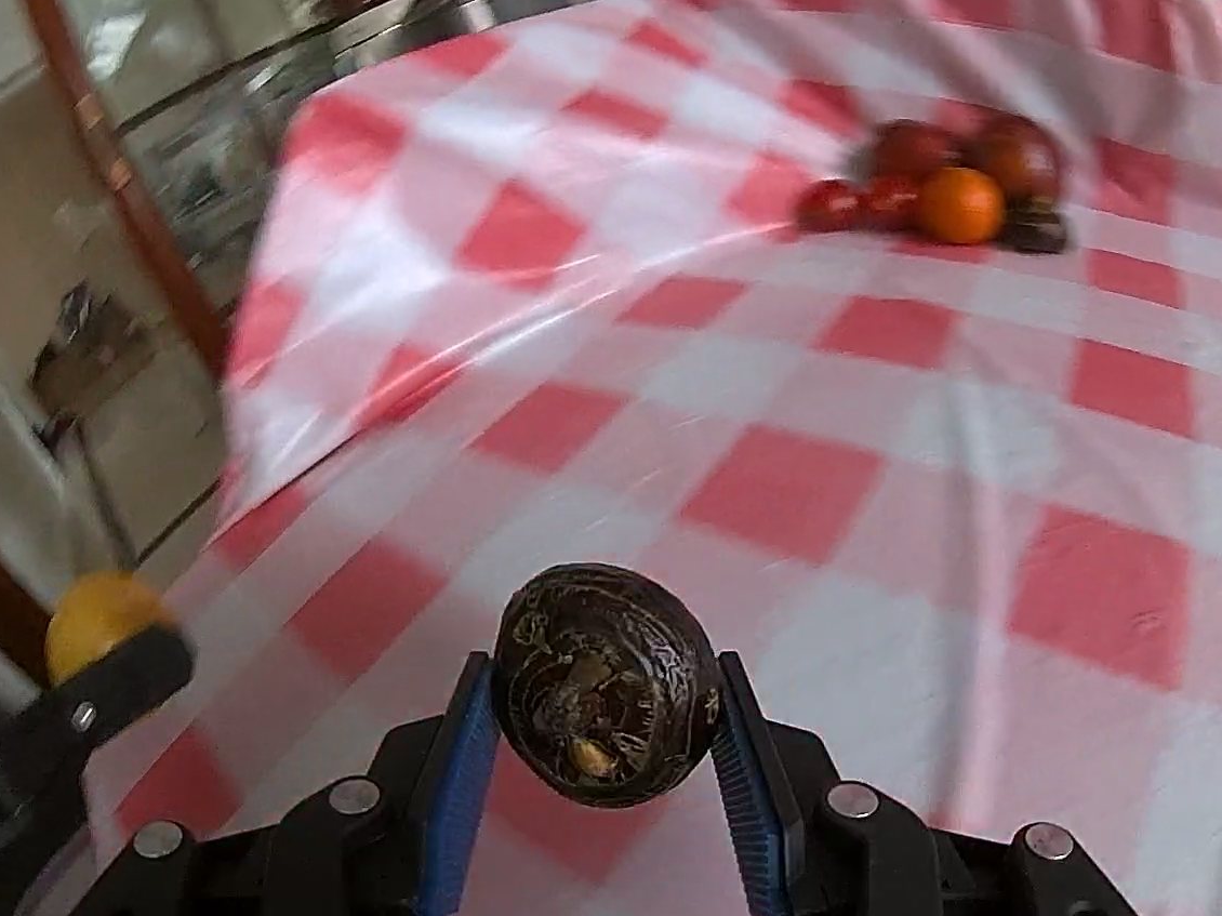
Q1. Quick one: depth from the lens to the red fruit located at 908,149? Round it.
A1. 33 cm.

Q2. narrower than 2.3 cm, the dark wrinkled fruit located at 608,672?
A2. No.

